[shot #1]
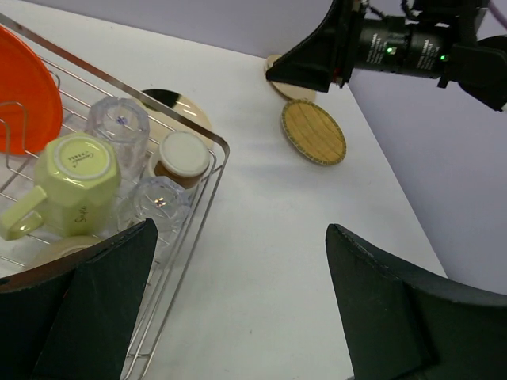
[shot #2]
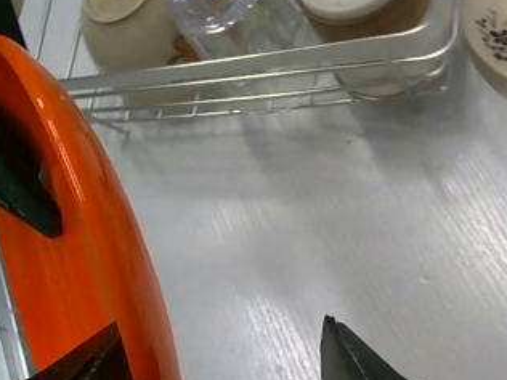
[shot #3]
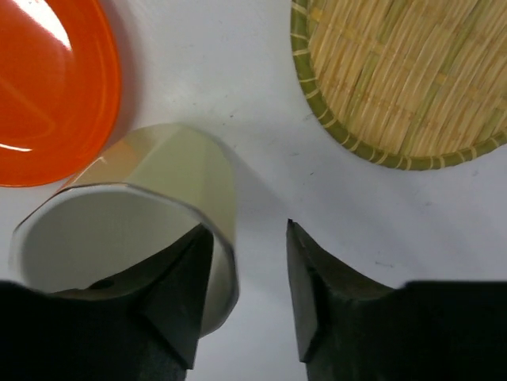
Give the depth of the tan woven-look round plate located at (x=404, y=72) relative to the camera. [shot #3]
about 7.3 inches
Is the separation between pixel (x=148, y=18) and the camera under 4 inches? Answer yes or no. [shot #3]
no
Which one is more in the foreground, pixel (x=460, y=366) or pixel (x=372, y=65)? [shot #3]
pixel (x=460, y=366)
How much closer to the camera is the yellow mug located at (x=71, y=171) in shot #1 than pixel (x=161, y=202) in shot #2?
7.9 inches
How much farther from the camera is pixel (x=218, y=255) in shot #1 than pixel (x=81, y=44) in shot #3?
11.5 inches
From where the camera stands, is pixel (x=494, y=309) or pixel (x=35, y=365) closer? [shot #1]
pixel (x=494, y=309)
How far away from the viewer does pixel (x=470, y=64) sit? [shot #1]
about 12.0 inches
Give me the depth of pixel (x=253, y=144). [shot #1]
about 24.0 inches
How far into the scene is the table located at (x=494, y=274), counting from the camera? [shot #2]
about 14.1 inches
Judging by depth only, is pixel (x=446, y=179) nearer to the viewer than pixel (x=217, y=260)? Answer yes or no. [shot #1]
no
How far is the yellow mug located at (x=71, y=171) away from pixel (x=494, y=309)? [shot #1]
about 12.1 inches
